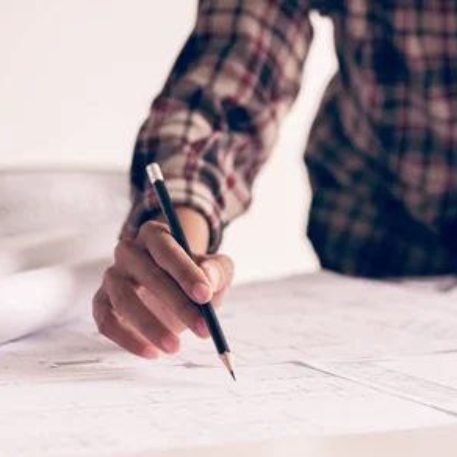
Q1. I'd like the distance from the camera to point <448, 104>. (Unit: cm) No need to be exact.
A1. 157

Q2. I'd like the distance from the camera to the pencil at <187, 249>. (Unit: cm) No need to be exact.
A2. 118

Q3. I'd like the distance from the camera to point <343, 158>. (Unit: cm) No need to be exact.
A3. 168

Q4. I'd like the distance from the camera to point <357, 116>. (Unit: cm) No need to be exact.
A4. 166

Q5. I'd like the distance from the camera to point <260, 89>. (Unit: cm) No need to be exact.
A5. 152

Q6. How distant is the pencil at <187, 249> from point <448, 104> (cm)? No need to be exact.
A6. 47

